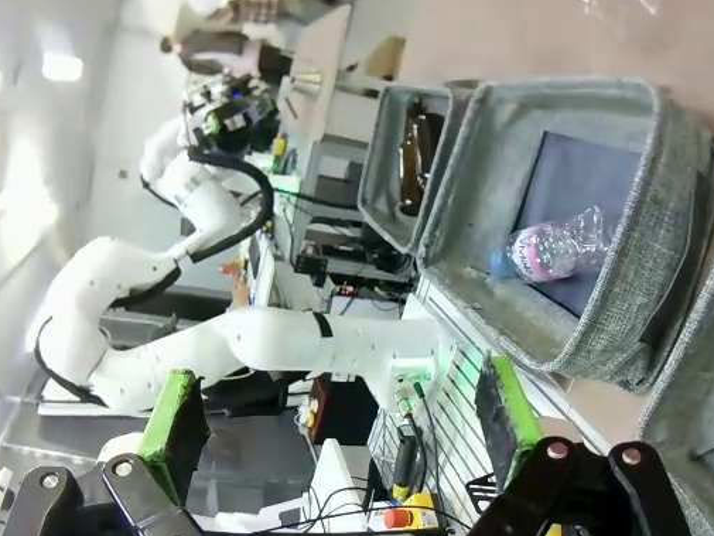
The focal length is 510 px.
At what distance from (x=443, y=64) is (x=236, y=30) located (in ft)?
13.98

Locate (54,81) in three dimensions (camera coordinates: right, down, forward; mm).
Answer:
(-2287, -1421, 3264)

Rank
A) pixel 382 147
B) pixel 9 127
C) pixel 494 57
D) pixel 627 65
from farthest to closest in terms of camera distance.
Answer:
pixel 9 127
pixel 382 147
pixel 494 57
pixel 627 65

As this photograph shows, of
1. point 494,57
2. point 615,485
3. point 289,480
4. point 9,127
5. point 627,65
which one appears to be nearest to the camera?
point 615,485

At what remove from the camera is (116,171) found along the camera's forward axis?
188.74 inches

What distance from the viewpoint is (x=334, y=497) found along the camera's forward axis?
1.08 m

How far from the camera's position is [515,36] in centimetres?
60.9

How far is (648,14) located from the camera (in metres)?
0.39

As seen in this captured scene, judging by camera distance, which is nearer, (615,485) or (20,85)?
(615,485)

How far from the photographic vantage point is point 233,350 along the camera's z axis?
34.20 inches

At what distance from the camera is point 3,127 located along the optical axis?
2660 millimetres

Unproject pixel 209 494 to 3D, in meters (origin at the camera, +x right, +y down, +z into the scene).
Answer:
(-1.311, 2.070, 4.250)

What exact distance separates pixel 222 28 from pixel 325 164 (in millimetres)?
3068

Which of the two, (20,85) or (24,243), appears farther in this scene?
(24,243)

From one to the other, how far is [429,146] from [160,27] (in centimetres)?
476.3

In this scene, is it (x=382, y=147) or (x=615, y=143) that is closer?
(x=615, y=143)

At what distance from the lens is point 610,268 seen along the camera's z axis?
30.6 centimetres

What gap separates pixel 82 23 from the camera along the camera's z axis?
3.51m

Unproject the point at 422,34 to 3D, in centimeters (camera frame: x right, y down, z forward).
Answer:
(12.7, -43.7, 89.7)

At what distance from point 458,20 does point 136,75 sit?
471.7cm

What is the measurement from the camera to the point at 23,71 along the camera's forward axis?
2747 millimetres

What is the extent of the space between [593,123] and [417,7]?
23.89 inches
